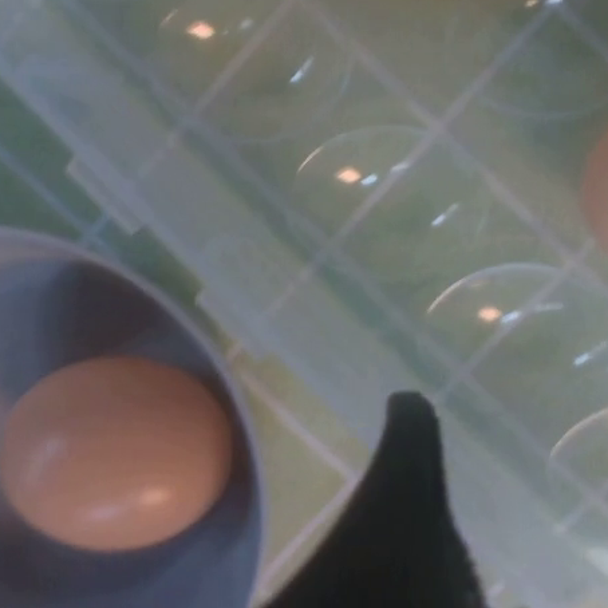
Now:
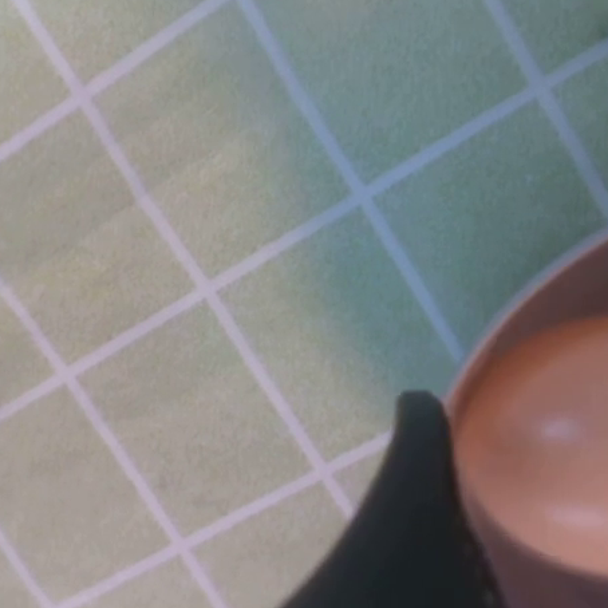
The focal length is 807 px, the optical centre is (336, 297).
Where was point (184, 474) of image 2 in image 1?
out of view
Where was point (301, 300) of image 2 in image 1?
out of view
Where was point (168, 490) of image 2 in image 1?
out of view
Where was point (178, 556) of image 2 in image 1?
out of view
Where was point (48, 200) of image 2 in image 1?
out of view
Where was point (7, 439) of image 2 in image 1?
out of view
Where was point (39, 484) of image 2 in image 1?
out of view
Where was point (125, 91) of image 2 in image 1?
out of view
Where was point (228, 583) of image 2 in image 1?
out of view
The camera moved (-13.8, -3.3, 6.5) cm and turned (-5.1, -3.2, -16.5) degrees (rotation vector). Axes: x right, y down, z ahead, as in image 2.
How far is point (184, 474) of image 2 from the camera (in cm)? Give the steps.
Match in image 1: out of view, so can't triangulate
Depth by eye ~ 19.4 cm
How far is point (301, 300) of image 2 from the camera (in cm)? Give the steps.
Match in image 1: out of view, so can't triangulate
Depth by eye ~ 18.0 cm
